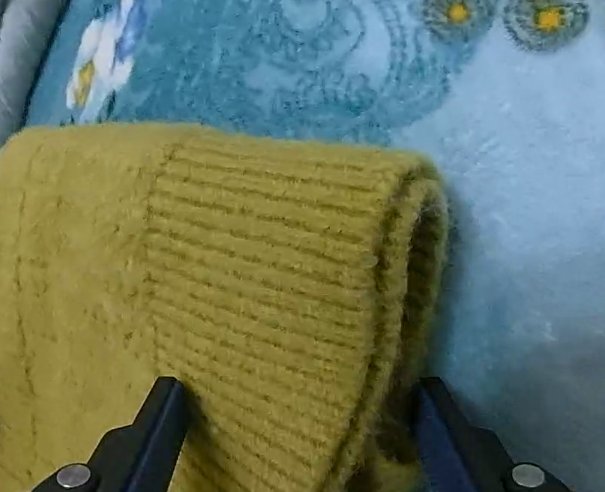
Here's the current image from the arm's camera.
Input: Do you see a blue blanket anywhere? (Y/N)
Output: Y
Input: Distance of pixel [319, 403] relative to the sweater at [220, 292]? It may not be in the frame, in which case answer "not visible".
Output: I get 34 mm.
